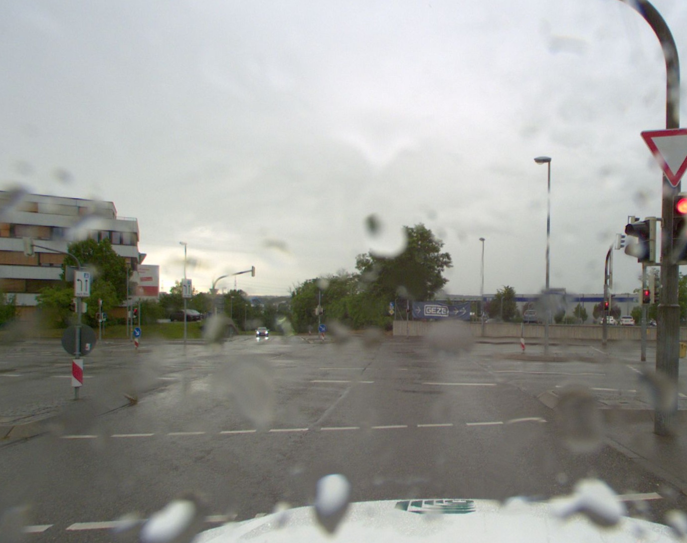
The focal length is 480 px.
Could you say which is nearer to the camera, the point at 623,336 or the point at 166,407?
the point at 166,407

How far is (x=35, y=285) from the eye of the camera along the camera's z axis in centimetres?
6497

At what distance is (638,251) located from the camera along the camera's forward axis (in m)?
5.76

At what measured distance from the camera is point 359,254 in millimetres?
59476

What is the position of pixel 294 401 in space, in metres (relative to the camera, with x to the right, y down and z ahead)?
(-0.86, 2.46, 9.36)

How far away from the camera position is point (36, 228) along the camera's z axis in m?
65.5

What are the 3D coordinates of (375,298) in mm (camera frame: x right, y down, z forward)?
(4548, 3488, 62591)

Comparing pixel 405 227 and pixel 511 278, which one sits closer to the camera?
pixel 511 278

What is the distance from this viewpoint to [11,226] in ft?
212

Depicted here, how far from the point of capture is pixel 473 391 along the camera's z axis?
9.57 m

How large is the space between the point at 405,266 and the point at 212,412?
153 ft

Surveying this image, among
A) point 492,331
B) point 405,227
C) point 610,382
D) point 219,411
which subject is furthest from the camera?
point 405,227

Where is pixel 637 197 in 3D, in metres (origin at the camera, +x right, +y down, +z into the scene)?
(3.88, -0.98, 5.90)

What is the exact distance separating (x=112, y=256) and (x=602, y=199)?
62.6m

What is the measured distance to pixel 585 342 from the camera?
1138 inches

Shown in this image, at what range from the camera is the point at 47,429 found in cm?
758

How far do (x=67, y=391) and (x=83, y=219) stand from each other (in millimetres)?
63569

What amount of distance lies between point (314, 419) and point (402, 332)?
38890mm

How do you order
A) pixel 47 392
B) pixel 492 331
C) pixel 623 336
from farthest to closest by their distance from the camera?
1. pixel 492 331
2. pixel 623 336
3. pixel 47 392

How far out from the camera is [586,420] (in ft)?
21.2

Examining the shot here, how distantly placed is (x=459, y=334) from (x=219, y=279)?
21561 mm

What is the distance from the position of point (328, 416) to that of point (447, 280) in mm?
41591

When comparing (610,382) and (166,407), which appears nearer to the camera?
(166,407)
